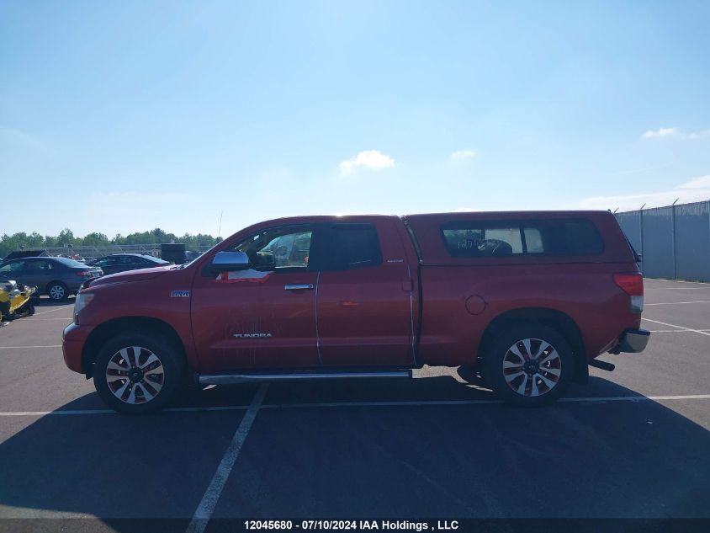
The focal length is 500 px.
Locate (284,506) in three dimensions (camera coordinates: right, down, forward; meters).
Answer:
(-0.48, 1.64, 3.46)

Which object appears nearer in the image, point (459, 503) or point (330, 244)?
point (459, 503)

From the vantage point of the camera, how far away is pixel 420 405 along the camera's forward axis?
555 cm

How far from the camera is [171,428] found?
5.02 meters

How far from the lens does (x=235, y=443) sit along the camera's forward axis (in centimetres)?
457

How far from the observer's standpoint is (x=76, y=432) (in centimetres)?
496

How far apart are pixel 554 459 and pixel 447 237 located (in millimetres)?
2477

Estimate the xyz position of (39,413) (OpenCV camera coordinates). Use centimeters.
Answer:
(-347, 162, 555)

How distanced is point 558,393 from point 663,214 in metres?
20.5

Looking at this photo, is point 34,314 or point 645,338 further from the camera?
point 34,314

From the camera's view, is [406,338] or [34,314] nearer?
[406,338]

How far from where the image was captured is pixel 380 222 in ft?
18.2

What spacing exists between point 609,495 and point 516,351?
192cm

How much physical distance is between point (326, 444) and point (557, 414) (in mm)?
2409

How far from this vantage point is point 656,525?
3178mm

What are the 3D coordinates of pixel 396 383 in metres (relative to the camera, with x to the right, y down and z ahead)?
(0.54, 1.51, 6.53)

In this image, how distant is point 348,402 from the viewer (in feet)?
18.7

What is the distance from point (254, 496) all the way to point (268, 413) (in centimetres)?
180

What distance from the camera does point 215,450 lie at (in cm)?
443

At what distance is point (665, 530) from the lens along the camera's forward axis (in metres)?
3.12

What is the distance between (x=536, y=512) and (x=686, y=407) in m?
2.93

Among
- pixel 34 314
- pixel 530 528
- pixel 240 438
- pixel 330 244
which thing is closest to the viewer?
pixel 530 528

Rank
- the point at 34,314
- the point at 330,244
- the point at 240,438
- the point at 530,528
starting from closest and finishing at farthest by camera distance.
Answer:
the point at 530,528 → the point at 240,438 → the point at 330,244 → the point at 34,314
